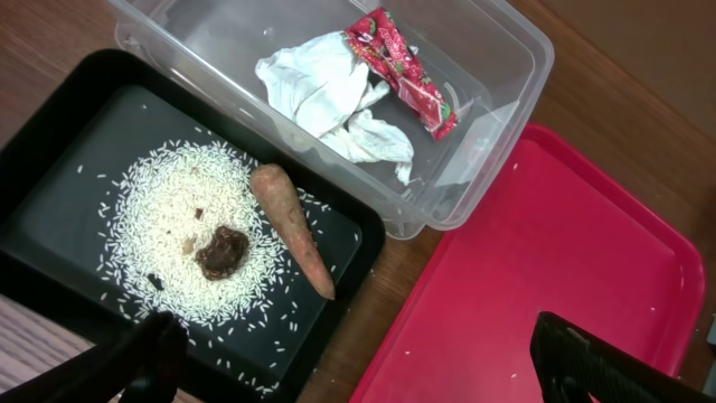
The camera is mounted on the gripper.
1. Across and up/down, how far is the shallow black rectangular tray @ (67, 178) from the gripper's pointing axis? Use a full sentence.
The sideways and vertical offset from the gripper's axis to the shallow black rectangular tray @ (67, 178) is 9.1 in to the left and 1.4 in down.
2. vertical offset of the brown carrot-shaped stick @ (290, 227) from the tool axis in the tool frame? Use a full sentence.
The up/down offset of the brown carrot-shaped stick @ (290, 227) from the tool axis, in gripper coordinates, is 3.0 in down.
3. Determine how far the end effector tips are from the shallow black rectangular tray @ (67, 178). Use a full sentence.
The gap from the gripper tips to the shallow black rectangular tray @ (67, 178) is around 12.0 in.
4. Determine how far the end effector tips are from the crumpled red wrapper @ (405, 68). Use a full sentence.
The gap from the gripper tips to the crumpled red wrapper @ (405, 68) is around 11.6 in.
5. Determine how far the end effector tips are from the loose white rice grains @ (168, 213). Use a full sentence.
The gap from the gripper tips to the loose white rice grains @ (168, 213) is around 10.2 in.
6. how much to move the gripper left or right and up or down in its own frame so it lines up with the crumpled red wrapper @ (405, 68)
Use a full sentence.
To center the crumpled red wrapper @ (405, 68) on the tool axis, the gripper moves 1.7 in to the right and 1.4 in up.
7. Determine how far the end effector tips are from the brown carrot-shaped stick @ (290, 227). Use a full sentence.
The gap from the gripper tips to the brown carrot-shaped stick @ (290, 227) is around 8.2 in.
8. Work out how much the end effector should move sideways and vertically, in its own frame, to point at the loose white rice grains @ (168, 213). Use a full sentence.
In gripper coordinates, pointing the fingers straight at the loose white rice grains @ (168, 213) calls for a shift of 6.2 in to the left and 2.7 in down.
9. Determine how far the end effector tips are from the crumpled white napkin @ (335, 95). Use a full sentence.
The gap from the gripper tips to the crumpled white napkin @ (335, 95) is around 10.5 in.
